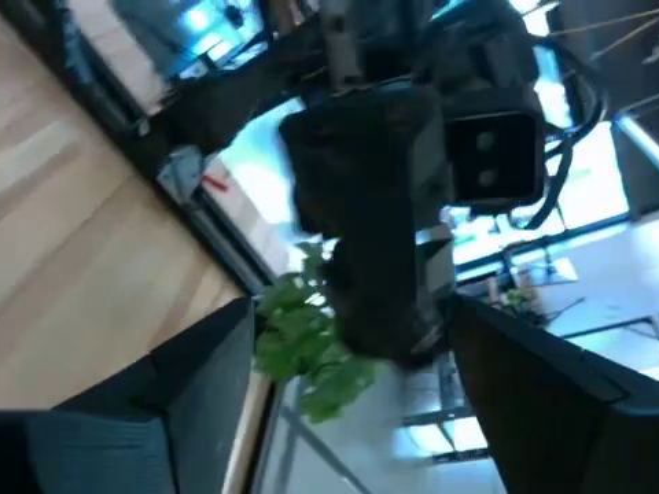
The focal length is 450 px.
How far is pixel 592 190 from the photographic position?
14.188 ft

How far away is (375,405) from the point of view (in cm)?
295.8

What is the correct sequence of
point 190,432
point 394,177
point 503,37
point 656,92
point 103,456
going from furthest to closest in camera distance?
point 656,92 → point 503,37 → point 394,177 → point 190,432 → point 103,456

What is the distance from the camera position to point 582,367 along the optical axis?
0.070m

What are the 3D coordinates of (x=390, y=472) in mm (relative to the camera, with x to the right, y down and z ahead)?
(383, 1419, 2817)

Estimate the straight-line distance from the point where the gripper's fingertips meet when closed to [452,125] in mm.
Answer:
124

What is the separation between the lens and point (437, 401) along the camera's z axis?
3418mm

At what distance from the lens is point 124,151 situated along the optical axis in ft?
1.827

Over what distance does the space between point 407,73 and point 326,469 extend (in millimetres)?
2302

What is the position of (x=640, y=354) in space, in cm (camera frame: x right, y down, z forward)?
(271.5, 94.1, 392.9)

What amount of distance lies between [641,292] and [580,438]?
515.6 cm

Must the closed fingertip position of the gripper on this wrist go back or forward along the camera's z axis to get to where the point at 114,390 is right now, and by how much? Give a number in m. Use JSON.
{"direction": "back", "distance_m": 0.047}

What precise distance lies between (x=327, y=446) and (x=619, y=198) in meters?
3.721

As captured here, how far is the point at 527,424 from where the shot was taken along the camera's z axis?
76 millimetres

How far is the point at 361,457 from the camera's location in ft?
8.384

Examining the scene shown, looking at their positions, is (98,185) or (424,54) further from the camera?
(98,185)

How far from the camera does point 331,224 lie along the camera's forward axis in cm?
14.3

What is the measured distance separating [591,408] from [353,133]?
115mm

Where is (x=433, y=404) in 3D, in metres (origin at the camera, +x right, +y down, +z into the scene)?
(0.786, 1.192, 3.412)

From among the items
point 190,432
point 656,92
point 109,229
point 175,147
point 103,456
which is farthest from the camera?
point 656,92

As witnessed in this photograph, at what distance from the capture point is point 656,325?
3927 mm

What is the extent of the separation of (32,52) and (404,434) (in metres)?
3.240

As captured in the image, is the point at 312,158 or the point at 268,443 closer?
the point at 312,158

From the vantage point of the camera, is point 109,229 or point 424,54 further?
point 109,229

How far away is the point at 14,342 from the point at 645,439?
449 mm

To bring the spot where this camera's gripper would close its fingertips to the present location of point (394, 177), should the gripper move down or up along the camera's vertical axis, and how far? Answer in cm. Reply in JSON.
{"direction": "up", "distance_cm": 4.1}

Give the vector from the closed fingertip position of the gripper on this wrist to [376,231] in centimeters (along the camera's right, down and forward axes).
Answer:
(0.6, -2.3, 2.7)
